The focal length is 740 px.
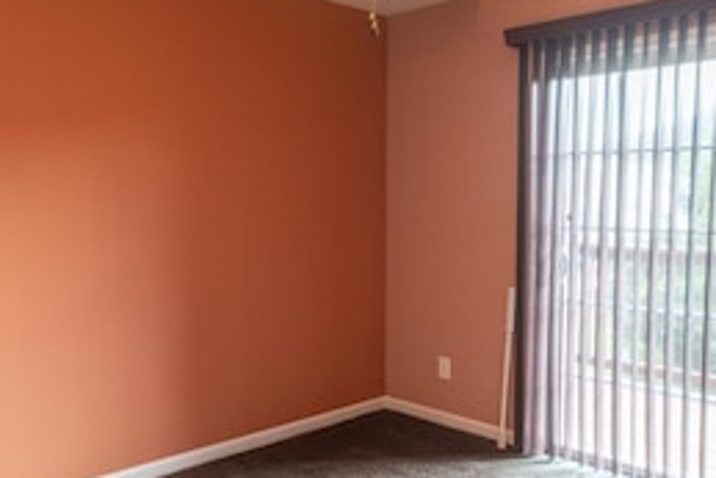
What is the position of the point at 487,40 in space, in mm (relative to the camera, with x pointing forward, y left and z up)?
(3884, -702, 1065)

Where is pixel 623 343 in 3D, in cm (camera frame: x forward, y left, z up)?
(336, -122, -48)

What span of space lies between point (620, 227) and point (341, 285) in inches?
64.1

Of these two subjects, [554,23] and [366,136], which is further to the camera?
[366,136]

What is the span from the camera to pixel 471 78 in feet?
13.0

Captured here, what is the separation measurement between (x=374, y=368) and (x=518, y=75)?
192 cm

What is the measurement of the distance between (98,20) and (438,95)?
1.83 metres

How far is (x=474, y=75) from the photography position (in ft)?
13.0

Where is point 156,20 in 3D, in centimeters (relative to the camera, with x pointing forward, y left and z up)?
(341, 91, 100)

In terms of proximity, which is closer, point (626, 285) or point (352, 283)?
point (626, 285)

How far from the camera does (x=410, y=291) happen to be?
172 inches

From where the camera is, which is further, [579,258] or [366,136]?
[366,136]

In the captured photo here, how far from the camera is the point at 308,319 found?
13.5 ft

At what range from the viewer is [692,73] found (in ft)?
10.0

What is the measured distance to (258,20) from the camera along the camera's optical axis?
3.79 meters

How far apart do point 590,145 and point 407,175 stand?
1.22 m

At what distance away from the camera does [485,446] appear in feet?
12.8

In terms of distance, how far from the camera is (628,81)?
3.27 m

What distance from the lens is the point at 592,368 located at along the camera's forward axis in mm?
3484

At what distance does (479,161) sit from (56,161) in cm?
208

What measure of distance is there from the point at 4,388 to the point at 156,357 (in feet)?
2.14
